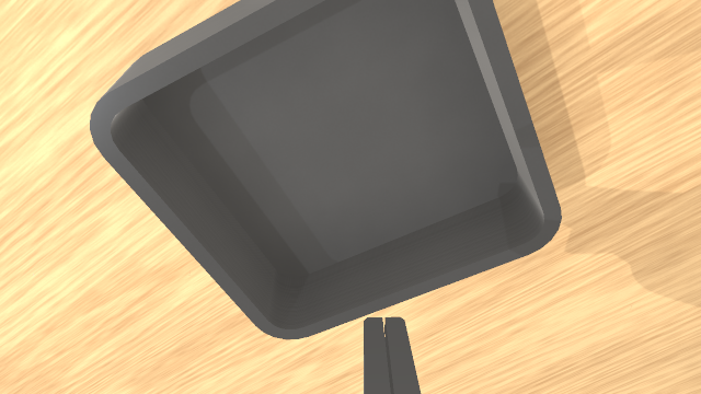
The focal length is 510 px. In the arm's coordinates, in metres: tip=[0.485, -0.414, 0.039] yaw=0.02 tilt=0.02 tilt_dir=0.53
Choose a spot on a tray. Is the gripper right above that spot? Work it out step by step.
Tray: pixel (334, 153)
Spot straight below the gripper: (363, 150)
Error right in the image ≈ -0.013 m
Error up in the image ≈ -0.002 m
Image right, in the arm's axes = (cos(yaw), sin(yaw)) = (cos(0.02), sin(0.02)) = (1.000, 0.020)
Image up, in the arm's axes = (-sin(yaw), cos(yaw)) = (-0.020, 1.000)
Move = error right × image right + error up × image up = -0.013 × (1.000, 0.020) + (-0.002) × (-0.020, 1.000) = (-0.013, -0.002) m
New position = tip + move = (0.485, -0.414) + (-0.013, -0.002) = (0.472, -0.416) m
Length of the move = √((-0.013)² + (-0.002)²) = 0.013 m
Lined up (within 0.02 m)? 0.013 < 0.02, so yes
